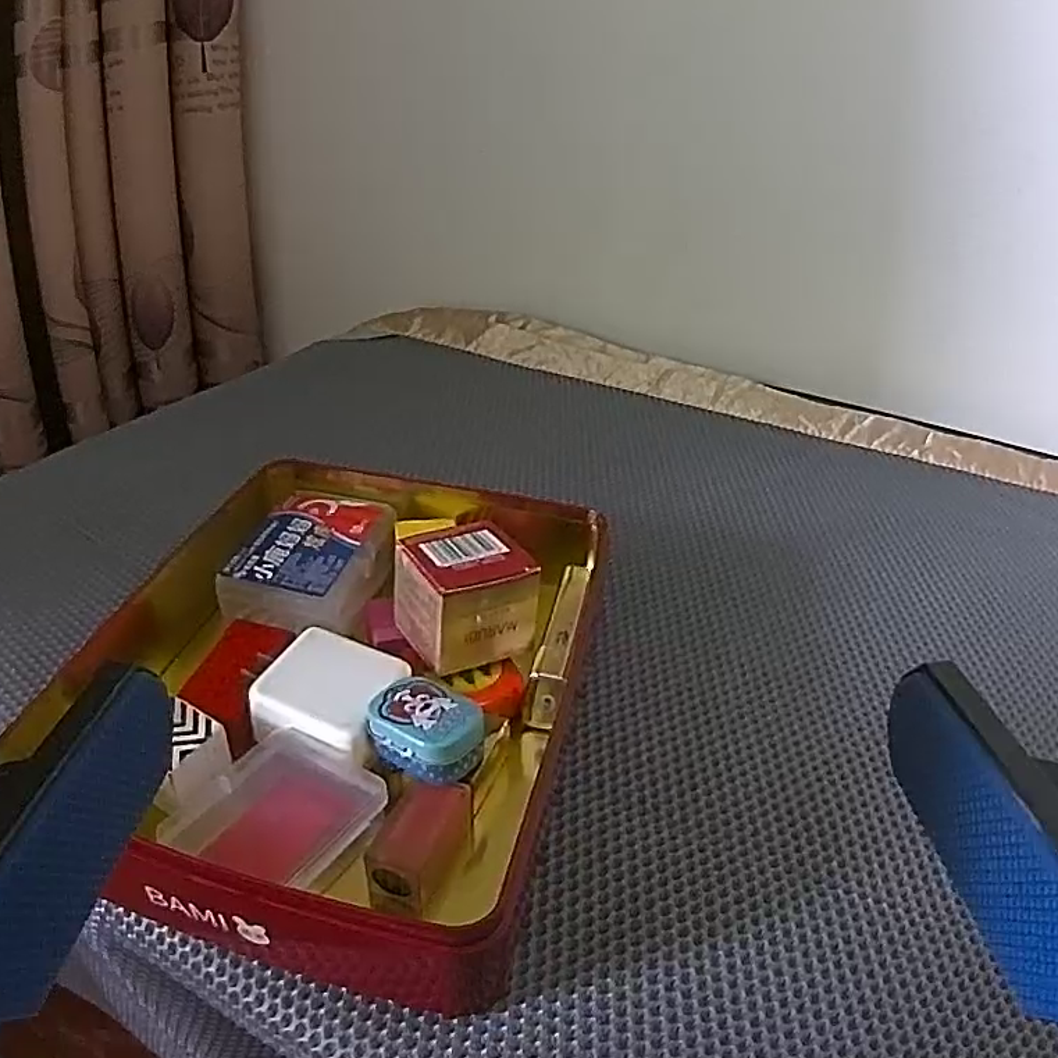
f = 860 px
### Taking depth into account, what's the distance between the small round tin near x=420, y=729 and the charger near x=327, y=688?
About 4.3 cm.

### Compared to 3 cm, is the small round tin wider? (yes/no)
Yes.

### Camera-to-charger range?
About 31.7 cm.

